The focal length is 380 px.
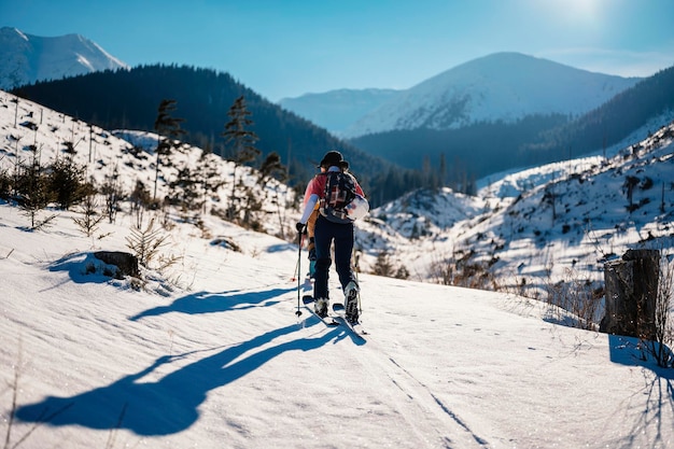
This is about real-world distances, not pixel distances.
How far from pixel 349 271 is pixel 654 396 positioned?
300 centimetres

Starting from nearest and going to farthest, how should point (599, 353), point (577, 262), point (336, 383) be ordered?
point (336, 383)
point (599, 353)
point (577, 262)

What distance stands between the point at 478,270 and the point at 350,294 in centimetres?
924

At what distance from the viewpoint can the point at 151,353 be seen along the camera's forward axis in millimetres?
2551

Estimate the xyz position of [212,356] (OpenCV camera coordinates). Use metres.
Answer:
(-0.93, 0.99, 2.84)

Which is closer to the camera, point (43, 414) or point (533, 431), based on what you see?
point (43, 414)

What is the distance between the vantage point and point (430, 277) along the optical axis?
548 inches

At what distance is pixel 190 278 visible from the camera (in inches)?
197

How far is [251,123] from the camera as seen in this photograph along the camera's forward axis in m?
27.2

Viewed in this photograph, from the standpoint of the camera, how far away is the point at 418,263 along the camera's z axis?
21359mm

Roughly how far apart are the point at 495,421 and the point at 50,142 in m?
37.7

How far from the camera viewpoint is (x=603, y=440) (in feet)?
6.69

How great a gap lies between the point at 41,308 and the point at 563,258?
47.1ft

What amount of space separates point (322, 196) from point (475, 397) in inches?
117

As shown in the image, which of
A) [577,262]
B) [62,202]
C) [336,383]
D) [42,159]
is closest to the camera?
[336,383]

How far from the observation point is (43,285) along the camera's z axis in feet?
9.89

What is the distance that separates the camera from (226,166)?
189ft

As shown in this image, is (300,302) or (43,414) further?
(300,302)

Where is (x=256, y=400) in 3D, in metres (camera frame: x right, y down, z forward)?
(-0.48, 1.06, 2.28)

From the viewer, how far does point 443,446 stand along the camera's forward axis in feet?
6.59

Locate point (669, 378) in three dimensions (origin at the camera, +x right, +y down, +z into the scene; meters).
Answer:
(2.40, 1.11, 2.74)

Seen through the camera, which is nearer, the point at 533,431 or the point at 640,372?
the point at 533,431

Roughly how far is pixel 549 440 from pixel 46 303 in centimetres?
337
